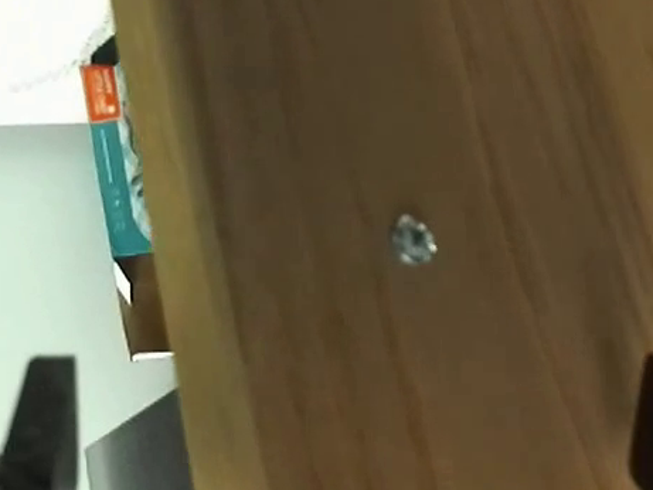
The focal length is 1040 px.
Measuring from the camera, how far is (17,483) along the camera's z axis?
4.47 inches

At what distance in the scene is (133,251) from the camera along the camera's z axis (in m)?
1.222

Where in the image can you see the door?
(597, 102)

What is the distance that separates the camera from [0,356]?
5.136 feet

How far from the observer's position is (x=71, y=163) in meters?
1.700
